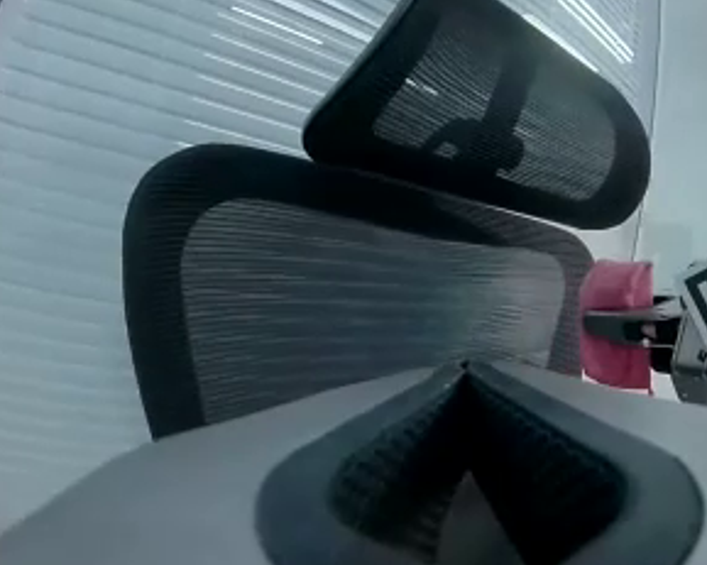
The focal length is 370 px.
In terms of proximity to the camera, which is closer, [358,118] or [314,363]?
[358,118]

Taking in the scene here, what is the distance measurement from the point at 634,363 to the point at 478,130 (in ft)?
0.915

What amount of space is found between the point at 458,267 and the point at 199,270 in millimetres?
240

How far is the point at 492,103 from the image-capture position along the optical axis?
24.1 centimetres

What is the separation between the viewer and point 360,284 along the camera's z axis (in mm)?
330

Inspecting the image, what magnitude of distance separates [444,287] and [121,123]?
0.334 metres

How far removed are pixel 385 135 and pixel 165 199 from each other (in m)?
0.150

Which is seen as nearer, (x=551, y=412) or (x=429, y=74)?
(x=551, y=412)

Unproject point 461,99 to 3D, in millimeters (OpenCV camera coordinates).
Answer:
(71, -126, 225)

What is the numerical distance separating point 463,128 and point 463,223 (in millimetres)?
135

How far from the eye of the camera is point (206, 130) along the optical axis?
32.1 centimetres

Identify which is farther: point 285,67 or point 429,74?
point 285,67

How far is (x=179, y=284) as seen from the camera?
0.849 ft

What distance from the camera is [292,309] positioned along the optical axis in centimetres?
30.6

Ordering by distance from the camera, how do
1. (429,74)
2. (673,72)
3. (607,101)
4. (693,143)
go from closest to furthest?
(429,74)
(607,101)
(673,72)
(693,143)

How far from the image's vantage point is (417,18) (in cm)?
17.1

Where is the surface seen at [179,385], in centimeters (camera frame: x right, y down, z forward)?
(-11.8, 7.2, 26.1)

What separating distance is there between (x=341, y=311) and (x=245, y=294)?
0.267 feet

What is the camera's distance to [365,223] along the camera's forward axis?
320mm

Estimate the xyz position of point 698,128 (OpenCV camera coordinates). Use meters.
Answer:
(1.063, -0.424, 0.752)

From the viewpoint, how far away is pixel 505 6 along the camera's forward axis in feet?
0.708

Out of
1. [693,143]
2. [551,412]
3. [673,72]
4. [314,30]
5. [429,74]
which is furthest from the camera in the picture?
[693,143]

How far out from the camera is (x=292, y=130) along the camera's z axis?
0.350m
